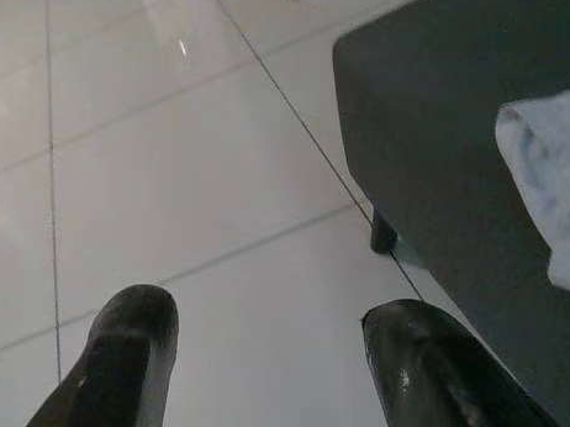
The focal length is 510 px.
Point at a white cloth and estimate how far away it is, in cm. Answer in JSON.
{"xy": [557, 142], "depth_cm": 31.2}
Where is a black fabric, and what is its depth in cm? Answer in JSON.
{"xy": [406, 93], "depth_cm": 44.4}
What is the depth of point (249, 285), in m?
0.828
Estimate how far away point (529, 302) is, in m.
0.377
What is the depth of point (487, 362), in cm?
7.2
